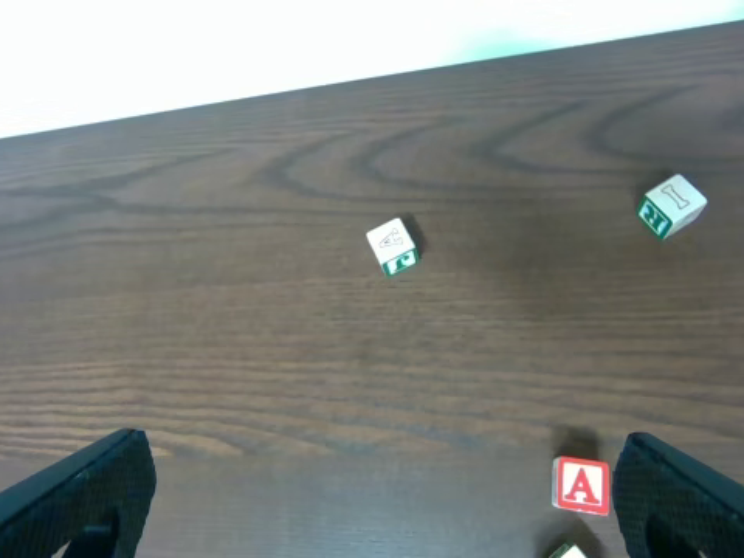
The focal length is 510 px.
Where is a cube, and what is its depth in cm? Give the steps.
Location: (394, 247)
Endpoints: (382, 225), (404, 269)
Size in pixels = √((404 − 382)² + (269 − 225)²) = 49 px
Physical size ≈ 4.0 cm
Depth = focal length × physical size / size in pixels = 510 × 4.0 / 49 = 41.6 cm
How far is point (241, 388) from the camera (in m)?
0.405
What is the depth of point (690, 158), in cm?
40.1
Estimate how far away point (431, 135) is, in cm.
45.9
